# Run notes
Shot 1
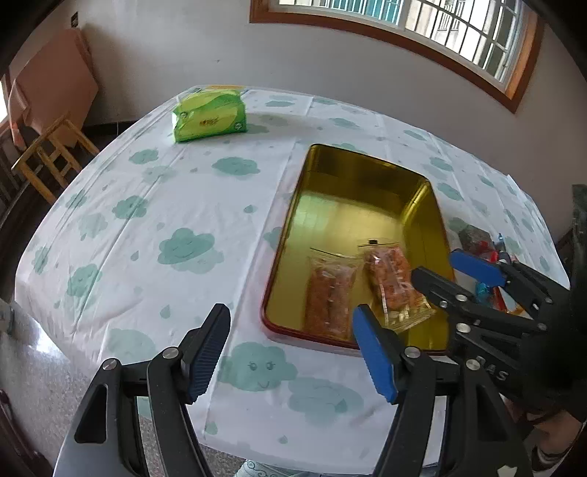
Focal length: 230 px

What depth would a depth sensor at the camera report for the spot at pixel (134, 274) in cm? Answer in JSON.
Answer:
{"estimate_cm": 20.6}
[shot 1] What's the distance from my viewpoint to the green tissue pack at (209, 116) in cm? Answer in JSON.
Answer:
{"estimate_cm": 32.2}
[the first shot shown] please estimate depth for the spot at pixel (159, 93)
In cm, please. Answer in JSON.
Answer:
{"estimate_cm": 111.7}
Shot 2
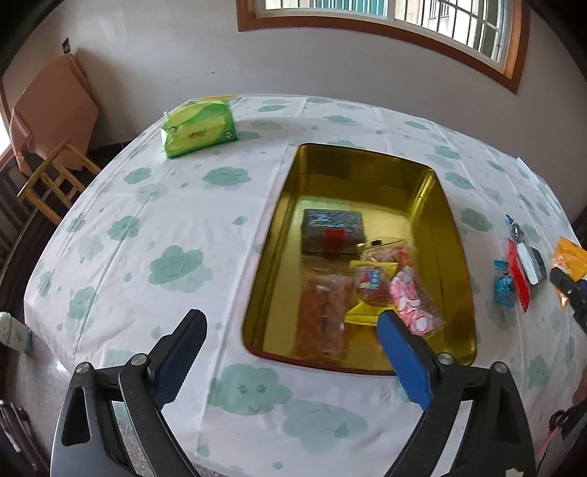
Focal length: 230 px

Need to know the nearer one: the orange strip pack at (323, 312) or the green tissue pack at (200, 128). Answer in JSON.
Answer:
{"estimate": "orange strip pack"}
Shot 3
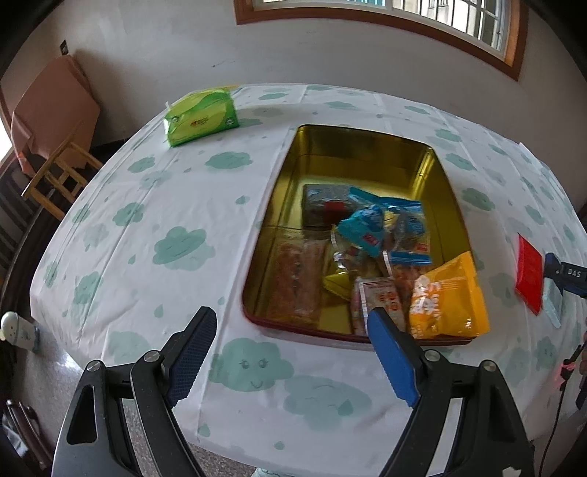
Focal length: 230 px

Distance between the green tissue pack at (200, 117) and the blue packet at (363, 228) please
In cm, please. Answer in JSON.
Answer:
{"estimate_cm": 33.2}
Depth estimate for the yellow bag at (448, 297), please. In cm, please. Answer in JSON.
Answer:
{"estimate_cm": 13.1}
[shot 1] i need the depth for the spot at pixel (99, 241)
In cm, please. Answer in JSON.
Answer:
{"estimate_cm": 22.1}
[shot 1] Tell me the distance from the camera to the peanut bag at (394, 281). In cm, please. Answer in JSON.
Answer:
{"estimate_cm": 20.9}
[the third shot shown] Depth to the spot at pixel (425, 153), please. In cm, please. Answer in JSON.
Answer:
{"estimate_cm": 23.7}
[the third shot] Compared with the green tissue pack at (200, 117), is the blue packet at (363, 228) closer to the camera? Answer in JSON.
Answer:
{"estimate": true}
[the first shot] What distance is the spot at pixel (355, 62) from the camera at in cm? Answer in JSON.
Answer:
{"estimate_cm": 82.3}
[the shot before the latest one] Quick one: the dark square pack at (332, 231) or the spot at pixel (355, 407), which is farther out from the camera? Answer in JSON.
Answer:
{"estimate": "dark square pack at (332, 231)"}
